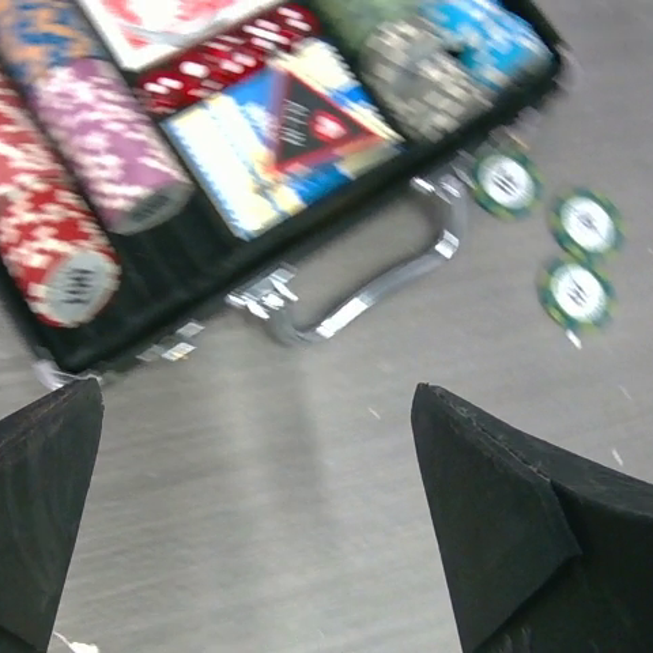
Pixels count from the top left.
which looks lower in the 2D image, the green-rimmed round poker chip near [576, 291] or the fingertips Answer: In the 2D image, the fingertips appear lower than the green-rimmed round poker chip near [576, 291].
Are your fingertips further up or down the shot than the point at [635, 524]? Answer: The fingertips are further up in the shot.
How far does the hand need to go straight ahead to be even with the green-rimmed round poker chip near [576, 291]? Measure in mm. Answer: Approx. 128mm.
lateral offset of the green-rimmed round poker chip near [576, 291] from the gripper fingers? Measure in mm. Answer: 166mm right, roughly.
